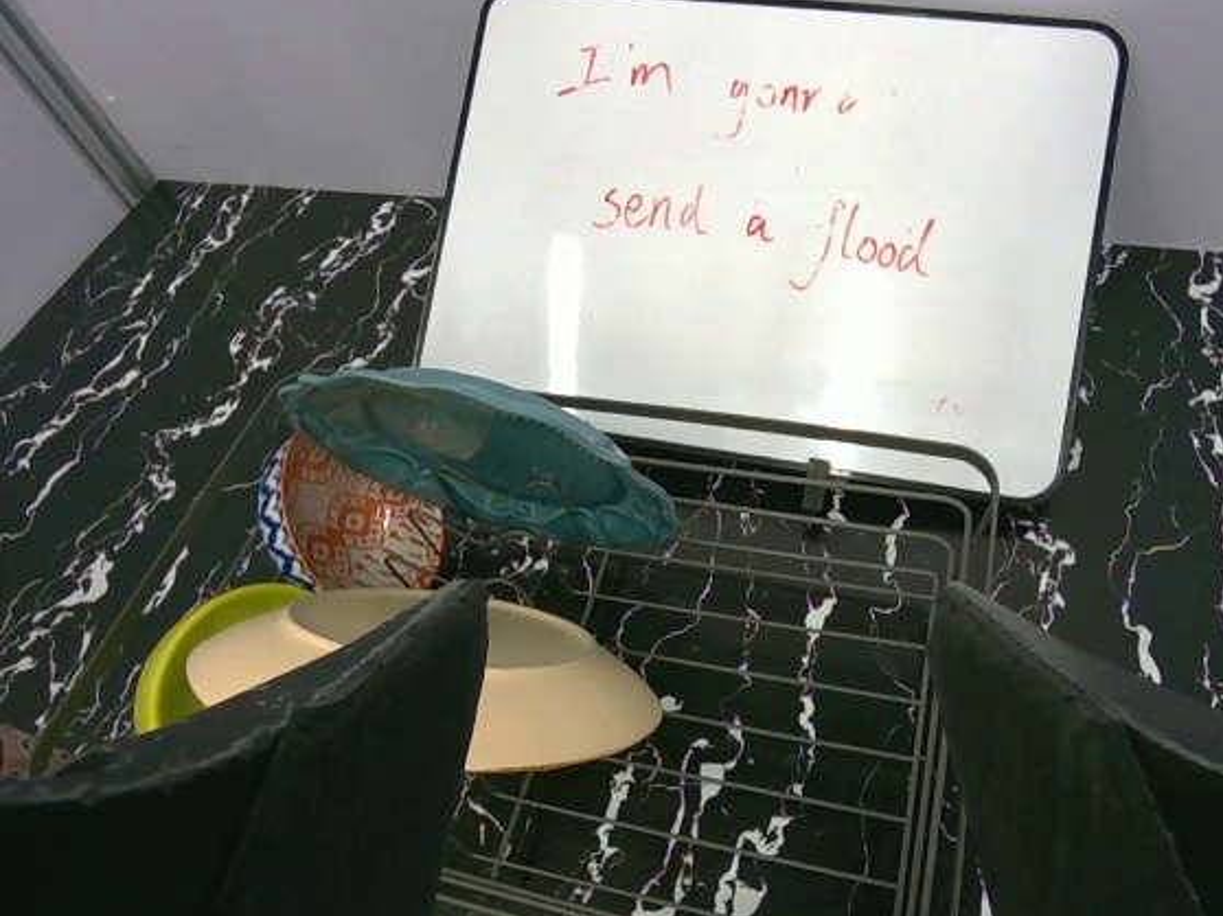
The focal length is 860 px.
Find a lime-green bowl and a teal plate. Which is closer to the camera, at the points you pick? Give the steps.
Lime-green bowl: pixel (167, 700), depth ≈ 37.7 cm
Teal plate: pixel (478, 448), depth ≈ 46.4 cm
Depths: 37.7 < 46.4
Answer: lime-green bowl
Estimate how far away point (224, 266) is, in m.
0.747
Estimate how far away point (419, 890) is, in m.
0.115
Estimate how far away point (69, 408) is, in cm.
66.8
